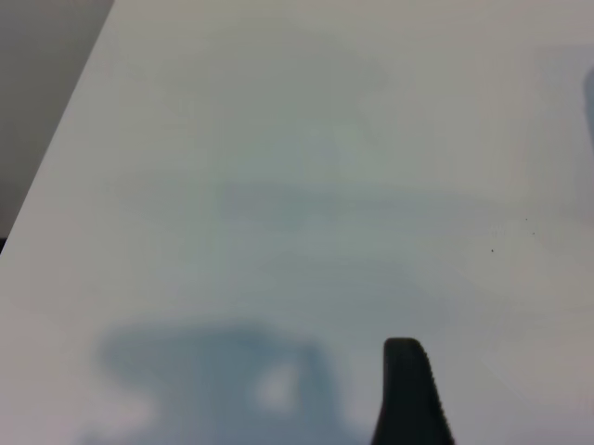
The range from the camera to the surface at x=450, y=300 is 23.4 centimeters.
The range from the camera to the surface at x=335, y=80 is 31.2 centimeters.
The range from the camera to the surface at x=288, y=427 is 20.5 centimeters.
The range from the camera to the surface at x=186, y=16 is 34.7 centimeters.
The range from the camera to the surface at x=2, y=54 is 49.6 centimeters.
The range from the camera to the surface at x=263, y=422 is 20.6 centimeters.
